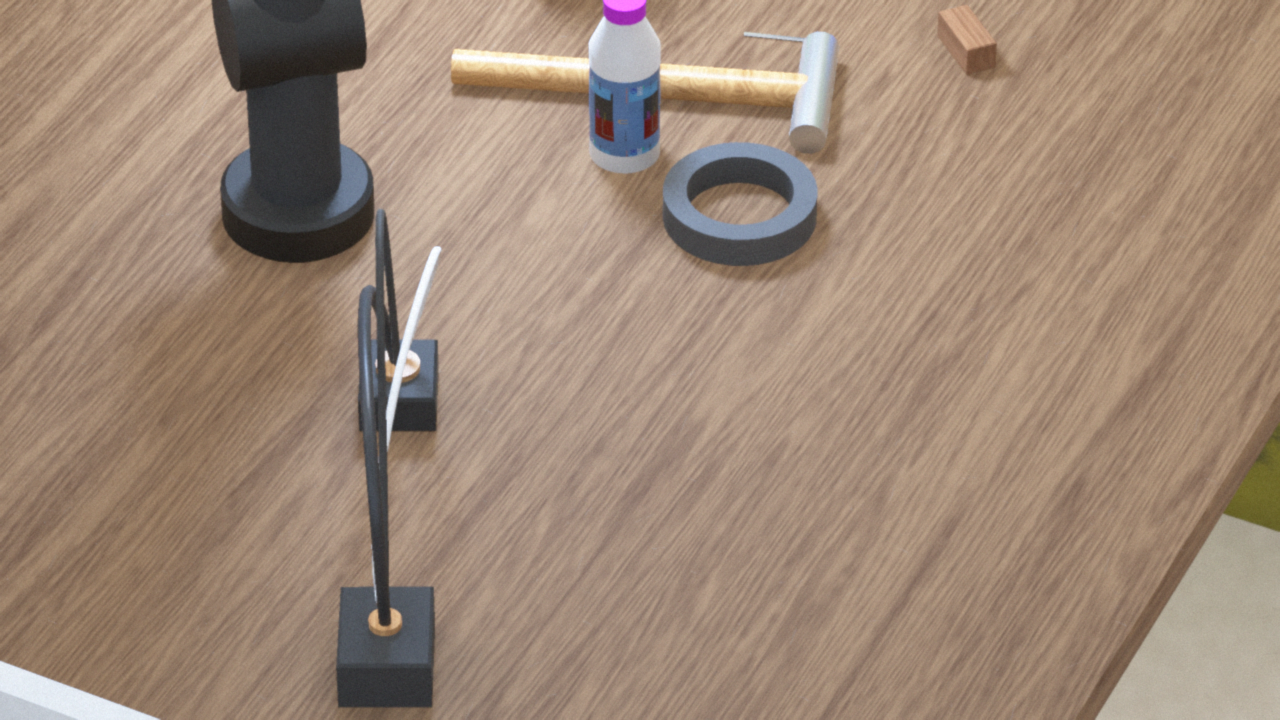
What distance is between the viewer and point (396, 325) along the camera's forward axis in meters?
3.592

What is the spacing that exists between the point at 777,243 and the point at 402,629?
19.08 inches

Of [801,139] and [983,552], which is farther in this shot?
[801,139]

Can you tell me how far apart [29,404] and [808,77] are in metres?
0.630

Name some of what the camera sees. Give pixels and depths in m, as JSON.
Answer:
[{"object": "block", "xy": [967, 39], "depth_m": 3.921}, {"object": "bottle", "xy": [624, 89], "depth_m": 3.791}]

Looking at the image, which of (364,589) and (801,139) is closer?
(364,589)

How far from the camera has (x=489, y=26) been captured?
397.2cm

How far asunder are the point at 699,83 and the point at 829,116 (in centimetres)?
9.8

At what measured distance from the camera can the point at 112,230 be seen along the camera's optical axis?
3.791 m

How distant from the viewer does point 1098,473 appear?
3599 millimetres

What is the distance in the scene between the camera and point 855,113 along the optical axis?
3894mm

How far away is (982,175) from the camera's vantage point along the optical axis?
3.840 meters

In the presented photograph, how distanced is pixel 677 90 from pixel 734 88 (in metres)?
0.041

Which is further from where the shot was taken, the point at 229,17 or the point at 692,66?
the point at 692,66

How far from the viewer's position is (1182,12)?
3986 millimetres

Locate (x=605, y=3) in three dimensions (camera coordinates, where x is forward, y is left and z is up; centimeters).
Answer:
(376.5, 2.4, 25.0)

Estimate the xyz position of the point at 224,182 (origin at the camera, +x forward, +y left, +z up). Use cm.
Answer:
(377.8, 29.2, 12.5)

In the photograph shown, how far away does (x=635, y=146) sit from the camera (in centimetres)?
382.6
